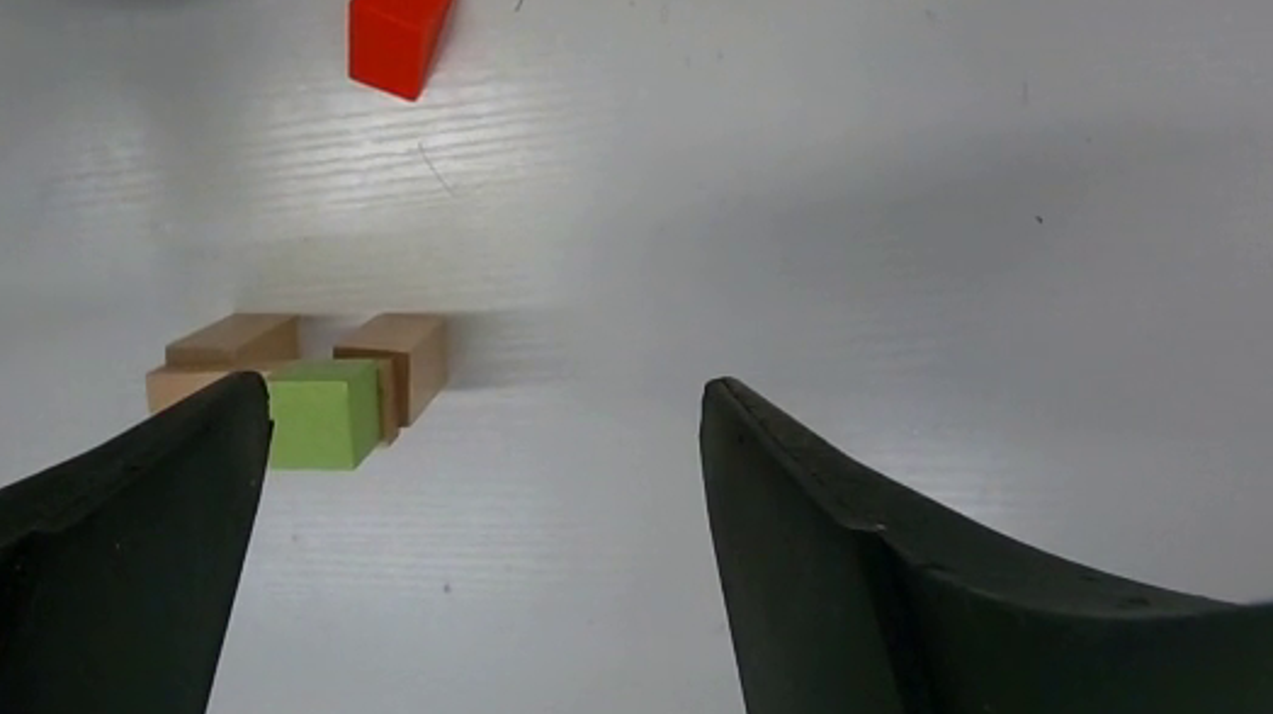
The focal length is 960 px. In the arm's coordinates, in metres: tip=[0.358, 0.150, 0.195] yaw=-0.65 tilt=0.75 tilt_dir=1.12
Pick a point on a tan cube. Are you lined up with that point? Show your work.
Tan cube: at (406, 341)
Going straight down, the gripper lands at: (597, 260)
Error right in the picture ≈ -0.055 m
Error up in the picture ≈ -0.023 m
Picture right, in the arm's axes = (cos(yaw), sin(yaw)) = (cos(-0.65), sin(-0.65)) = (0.796, -0.605)
Picture up, in the arm's axes = (-sin(yaw), cos(yaw)) = (0.605, 0.796)
Move = error right × picture right + error up × picture up = -0.055 × (0.796, -0.605) + (-0.023) × (0.605, 0.796) = (-0.058, 0.015) m
Target = tip + move = (0.358, 0.150) + (-0.058, 0.015) = (0.300, 0.165) m
Distance to move = √((-0.058)² + 0.015²) = 0.060 m
Lined up (within 0.02 m)? 0.060 ≥ 0.02, so no
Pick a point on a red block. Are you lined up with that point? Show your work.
Red block: at (402, 3)
Going straight down, the gripper lands at: (597, 260)
Error right in the picture ≈ -0.060 m
Error up in the picture ≈ 0.082 m
Picture right, in the arm's axes = (cos(yaw), sin(yaw)) = (cos(-0.65), sin(-0.65)) = (0.796, -0.605)
Picture up, in the arm's axes = (-sin(yaw), cos(yaw)) = (0.605, 0.796)
Move = error right × picture right + error up × picture up = -0.060 × (0.796, -0.605) + 0.082 × (0.605, 0.796) = (0.002, 0.102) m
Target = tip + move = (0.358, 0.150) + (0.002, 0.102) = (0.360, 0.252) m
Distance to move = √(0.002² + 0.102²) = 0.102 m
Lined up (within 0.02 m)? 0.102 ≥ 0.02, so no
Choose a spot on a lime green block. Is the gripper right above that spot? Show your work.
Lime green block: at (326, 414)
Going straight down, the gripper lands at: (597, 260)
Error right in the picture ≈ -0.061 m
Error up in the picture ≈ -0.032 m
Picture right, in the arm's axes = (cos(yaw), sin(yaw)) = (cos(-0.65), sin(-0.65)) = (0.796, -0.605)
Picture up, in the arm's axes = (-sin(yaw), cos(yaw)) = (0.605, 0.796)
Move = error right × picture right + error up × picture up = -0.061 × (0.796, -0.605) + (-0.032) × (0.605, 0.796) = (-0.068, 0.011) m
Target = tip + move = (0.358, 0.150) + (-0.068, 0.011) = (0.290, 0.161) m
Distance to move = √((-0.068)² + 0.011²) = 0.069 m
Lined up (within 0.02 m)? 0.069 ≥ 0.02, so no
